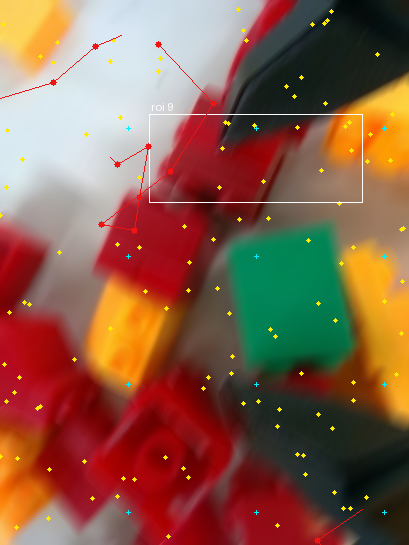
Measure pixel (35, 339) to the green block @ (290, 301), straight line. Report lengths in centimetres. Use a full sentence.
The Euclidean distance from pixel (35, 339) to the green block @ (290, 301) measures 8.4 cm.
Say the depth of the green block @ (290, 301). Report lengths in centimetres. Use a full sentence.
Measured from the camera, the green block @ (290, 301) is 9.6 cm away.
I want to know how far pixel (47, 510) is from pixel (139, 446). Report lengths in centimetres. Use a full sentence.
The Euclidean distance from pixel (47, 510) to pixel (139, 446) measures 6.0 cm.
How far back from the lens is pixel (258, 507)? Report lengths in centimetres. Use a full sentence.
Pixel (258, 507) appears at a camera distance of 9.3 cm.
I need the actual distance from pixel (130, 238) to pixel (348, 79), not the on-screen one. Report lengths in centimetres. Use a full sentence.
The actual distance between pixel (130, 238) and pixel (348, 79) is close to 7.0 cm.
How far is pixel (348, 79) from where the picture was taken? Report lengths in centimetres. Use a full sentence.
Relative to the camera, pixel (348, 79) sits at a depth of 7.2 cm.
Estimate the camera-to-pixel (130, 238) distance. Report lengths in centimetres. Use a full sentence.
From the lens, pixel (130, 238) is about 10.4 cm away.
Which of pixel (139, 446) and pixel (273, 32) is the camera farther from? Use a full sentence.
Seen from the camera, of pixel (139, 446) and pixel (273, 32) the further one is pixel (139, 446).
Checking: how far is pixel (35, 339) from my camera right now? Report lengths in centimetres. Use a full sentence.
Pixel (35, 339) lies at roughly 11.2 cm from the camera.
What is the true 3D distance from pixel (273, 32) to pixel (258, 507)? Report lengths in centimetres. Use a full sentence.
The straight-line distance between pixel (273, 32) and pixel (258, 507) is 11.8 cm.
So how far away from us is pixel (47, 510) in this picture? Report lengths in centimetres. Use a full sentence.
Relative to the camera, pixel (47, 510) sits at a depth of 12.5 cm.
